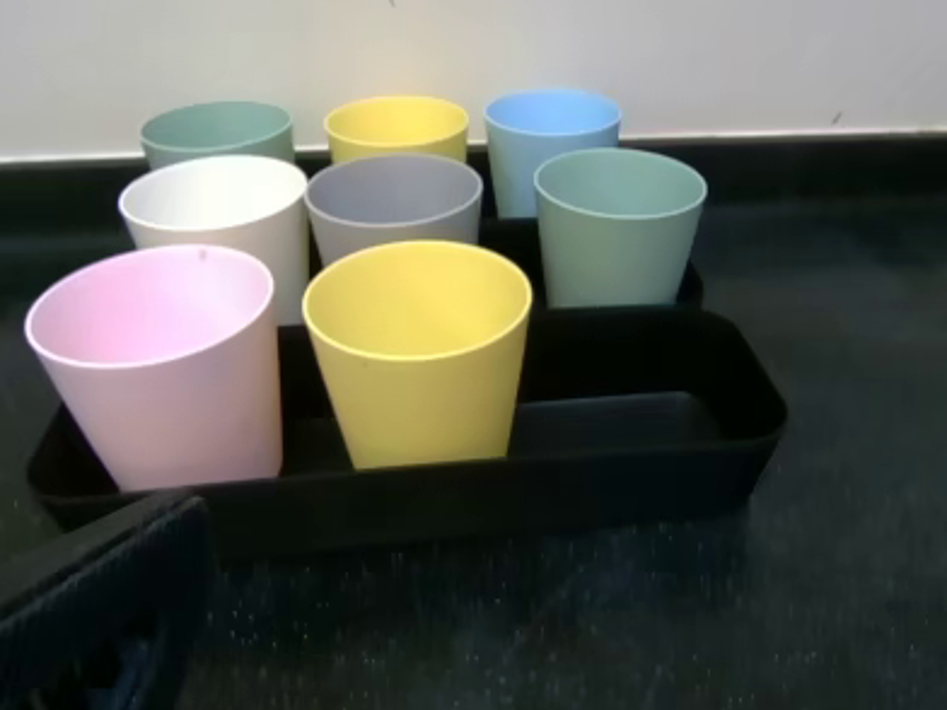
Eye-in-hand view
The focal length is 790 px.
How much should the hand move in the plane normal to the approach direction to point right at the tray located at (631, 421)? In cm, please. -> Go 2.4 cm to the right and 12.2 cm down.
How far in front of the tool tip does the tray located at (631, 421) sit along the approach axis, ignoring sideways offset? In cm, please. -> Roughly 21.8 cm.
